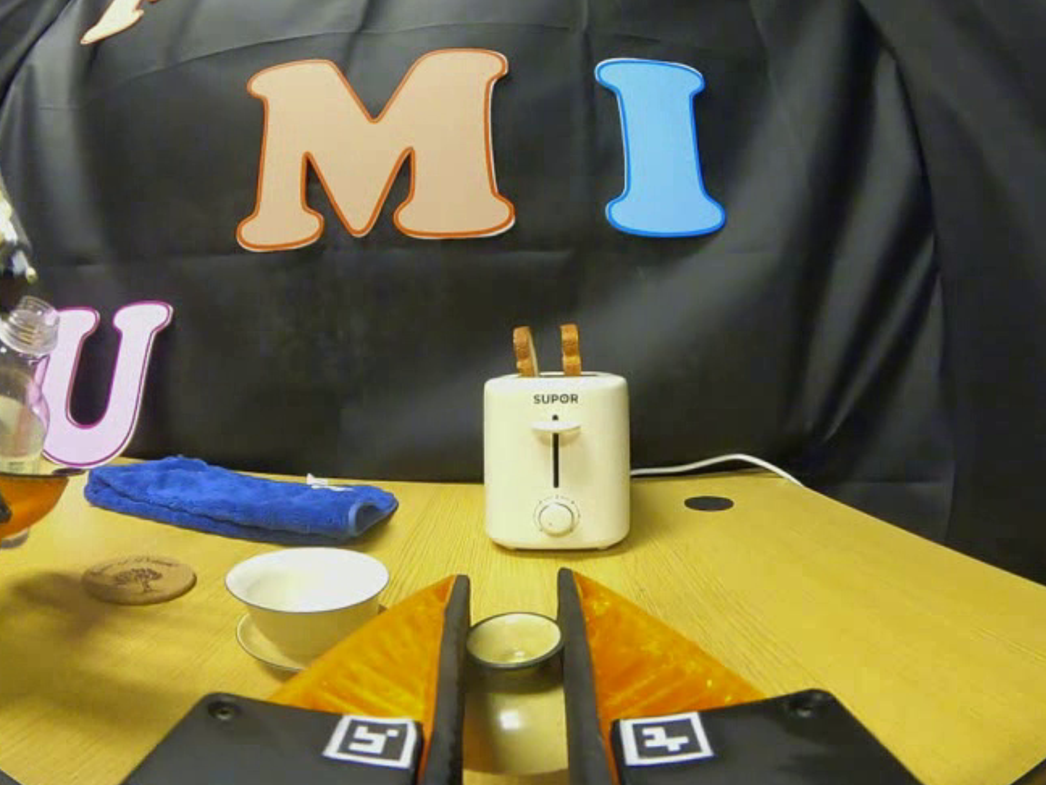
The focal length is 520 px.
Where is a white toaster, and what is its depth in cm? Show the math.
Pixel: (557, 443)
Opposite edges: (483, 460), (628, 460)
Size in the image = 628 - 483 = 145 px
True size ≈ 13.2 cm
Distance from the camera = focal length * true size / size in the image = 520 * 13.2 / 145 = 47.3 cm
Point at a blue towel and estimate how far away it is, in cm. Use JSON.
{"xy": [176, 491], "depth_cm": 46.4}
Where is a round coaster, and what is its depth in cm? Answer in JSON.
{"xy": [134, 580], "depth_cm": 28.5}
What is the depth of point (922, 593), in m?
0.26
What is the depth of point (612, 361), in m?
0.72
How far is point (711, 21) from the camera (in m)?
0.68
